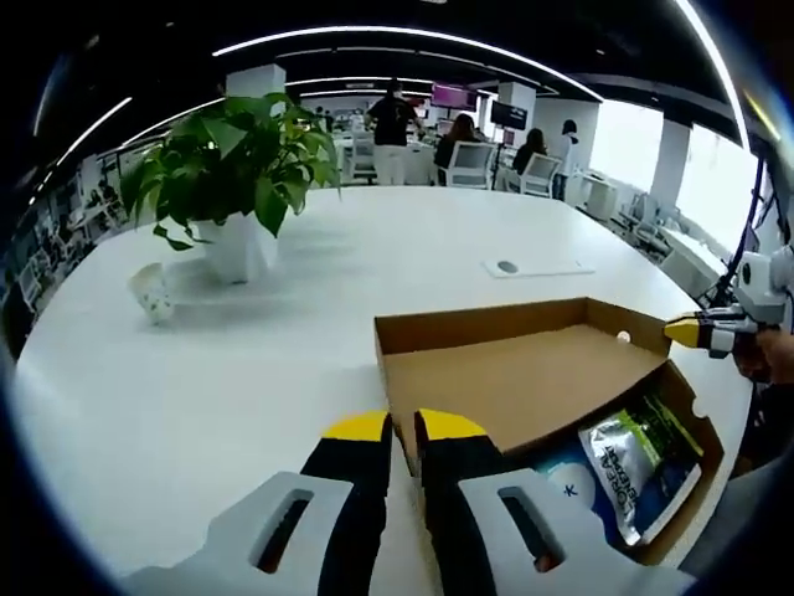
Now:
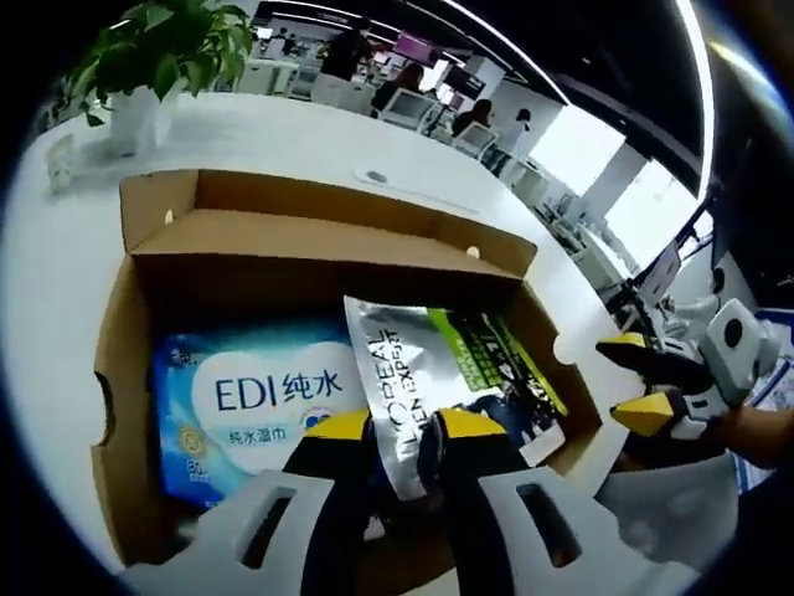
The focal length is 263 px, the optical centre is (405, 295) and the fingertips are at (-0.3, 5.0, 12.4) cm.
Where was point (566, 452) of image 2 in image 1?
[702, 483]
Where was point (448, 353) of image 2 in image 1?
[637, 445]
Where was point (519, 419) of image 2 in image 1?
[676, 472]
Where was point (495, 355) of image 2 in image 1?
[659, 430]
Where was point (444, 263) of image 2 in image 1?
[624, 375]
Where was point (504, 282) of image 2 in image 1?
[658, 369]
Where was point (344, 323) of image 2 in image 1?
[581, 450]
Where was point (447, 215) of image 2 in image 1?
[593, 301]
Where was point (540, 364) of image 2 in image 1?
[684, 422]
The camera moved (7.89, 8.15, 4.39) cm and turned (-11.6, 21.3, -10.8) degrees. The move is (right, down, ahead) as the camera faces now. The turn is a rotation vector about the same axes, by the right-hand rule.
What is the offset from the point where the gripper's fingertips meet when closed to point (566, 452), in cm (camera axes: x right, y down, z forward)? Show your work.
Match in image 1: (702, 483)
Lens distortion: too large to triangulate
Depth ≈ 14.1 cm
Right of the camera ≈ 11.8 cm
Down from the camera ≈ 11.6 cm
Offset = (right, down, depth) - fingertips = (11.8, 11.6, 14.1) - (-0.3, 5.0, 12.4) = (12.1, 6.6, 1.7) cm
Between the fingers? no
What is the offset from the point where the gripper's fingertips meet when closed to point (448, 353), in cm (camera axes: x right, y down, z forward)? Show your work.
Match in image 1: (637, 445)
Lens distortion: too large to triangulate
Depth ≈ 15.8 cm
Right of the camera = (x - centre x) · depth / focal length = (448 - 405) · 15.8 / 263 = 2.6 cm
Down from the camera = (y - centre y) · depth / focal length = (353 - 295) · 15.8 / 263 = 3.5 cm
Offset = (right, down, depth) - fingertips = (2.6, 3.5, 15.8) - (-0.3, 5.0, 12.4) = (2.9, -1.5, 3.4) cm
Between the fingers? no
